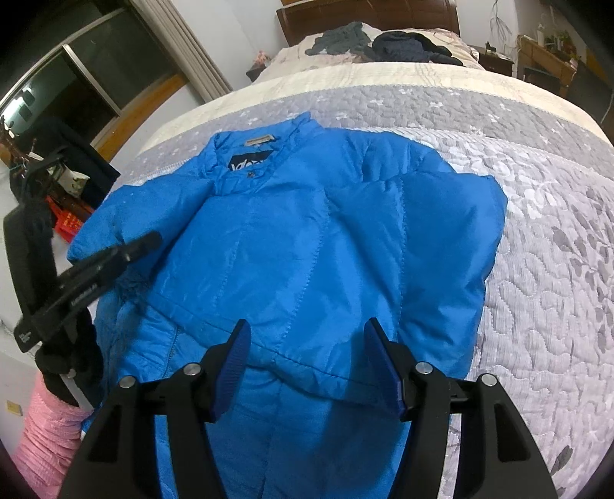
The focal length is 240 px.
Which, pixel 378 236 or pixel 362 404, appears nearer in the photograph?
pixel 362 404

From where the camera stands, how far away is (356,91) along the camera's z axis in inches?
11.98

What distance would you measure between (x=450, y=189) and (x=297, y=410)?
175mm

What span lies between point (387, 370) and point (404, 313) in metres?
0.054

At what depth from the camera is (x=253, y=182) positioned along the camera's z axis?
0.817ft

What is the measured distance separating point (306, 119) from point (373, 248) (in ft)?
0.650

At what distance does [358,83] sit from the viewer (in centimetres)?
32.8

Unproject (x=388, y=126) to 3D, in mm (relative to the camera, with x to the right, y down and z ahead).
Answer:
(100, -166, 242)

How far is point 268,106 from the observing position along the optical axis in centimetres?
37.2

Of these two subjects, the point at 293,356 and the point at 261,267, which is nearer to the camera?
the point at 293,356

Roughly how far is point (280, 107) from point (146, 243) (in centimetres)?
32.6

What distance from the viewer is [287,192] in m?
0.215

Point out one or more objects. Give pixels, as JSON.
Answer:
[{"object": "grey quilted bedspread", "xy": [537, 250]}, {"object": "pink ribbed cloth", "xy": [50, 434]}]

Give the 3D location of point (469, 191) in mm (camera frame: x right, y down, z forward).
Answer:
(108, -47, 124)

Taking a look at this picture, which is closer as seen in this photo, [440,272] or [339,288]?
[440,272]

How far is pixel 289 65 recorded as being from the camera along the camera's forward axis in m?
1.425

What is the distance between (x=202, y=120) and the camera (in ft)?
1.607

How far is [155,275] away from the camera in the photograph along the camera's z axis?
210mm
